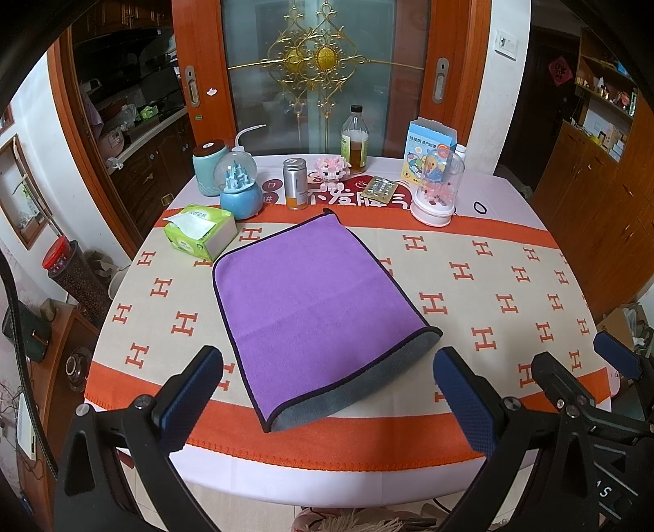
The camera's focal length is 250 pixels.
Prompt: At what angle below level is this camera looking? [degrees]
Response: 50

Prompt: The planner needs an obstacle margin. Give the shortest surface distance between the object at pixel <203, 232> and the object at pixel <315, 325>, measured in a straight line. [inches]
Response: 0.4

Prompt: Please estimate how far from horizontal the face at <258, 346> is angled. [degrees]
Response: 1

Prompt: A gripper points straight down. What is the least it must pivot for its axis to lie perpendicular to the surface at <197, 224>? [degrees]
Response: 6

